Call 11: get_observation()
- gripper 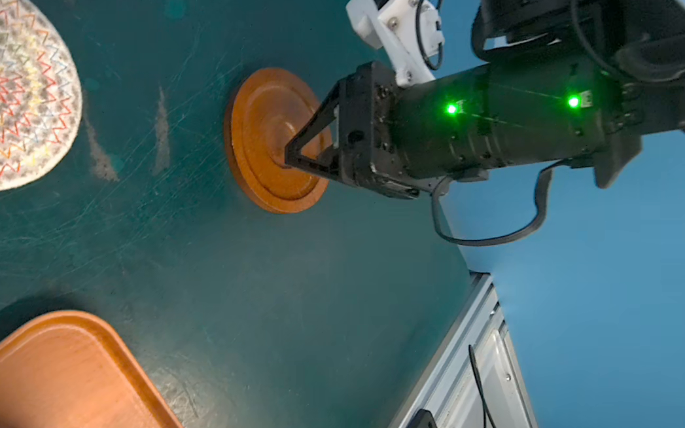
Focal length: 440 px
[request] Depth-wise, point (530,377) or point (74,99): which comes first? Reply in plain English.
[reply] Between point (530,377) and point (74,99), the one that comes first in depth is point (74,99).
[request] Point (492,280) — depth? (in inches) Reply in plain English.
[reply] The depth of point (492,280) is 23.9 inches.
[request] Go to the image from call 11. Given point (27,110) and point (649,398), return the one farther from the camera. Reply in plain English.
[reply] Of point (27,110) and point (649,398), the one farther from the camera is point (649,398).
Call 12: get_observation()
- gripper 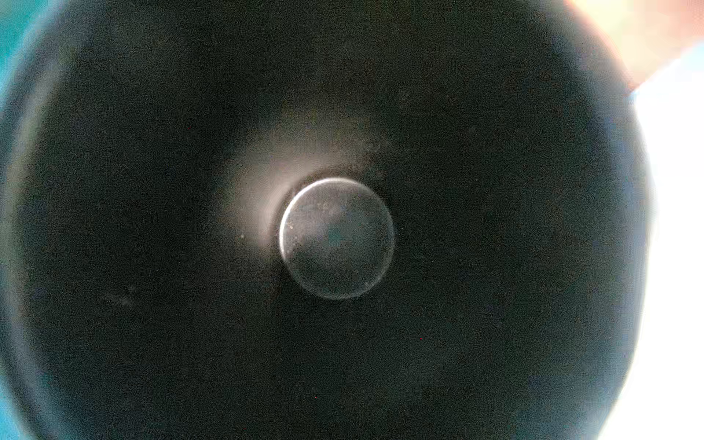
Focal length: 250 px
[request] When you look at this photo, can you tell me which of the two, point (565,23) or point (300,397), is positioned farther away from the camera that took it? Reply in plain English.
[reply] Of point (565,23) and point (300,397), the more remote from the camera is point (300,397).
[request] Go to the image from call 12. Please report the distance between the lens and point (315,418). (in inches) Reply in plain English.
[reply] From where the picture was taken, point (315,418) is about 4.6 inches away.
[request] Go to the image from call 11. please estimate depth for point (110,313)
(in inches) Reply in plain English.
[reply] Point (110,313) is at a depth of 9.7 inches.
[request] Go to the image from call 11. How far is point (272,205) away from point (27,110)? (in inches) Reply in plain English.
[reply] The distance from point (272,205) to point (27,110) is 6.8 inches.
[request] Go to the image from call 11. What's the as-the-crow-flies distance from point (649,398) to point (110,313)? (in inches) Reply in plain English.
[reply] The distance from point (649,398) to point (110,313) is 24.9 inches.
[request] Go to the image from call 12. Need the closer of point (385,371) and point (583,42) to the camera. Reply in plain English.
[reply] Of point (385,371) and point (583,42), nearest the camera position is point (583,42).
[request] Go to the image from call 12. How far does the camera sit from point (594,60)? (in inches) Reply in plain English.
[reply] Point (594,60) is at a depth of 1.7 inches.
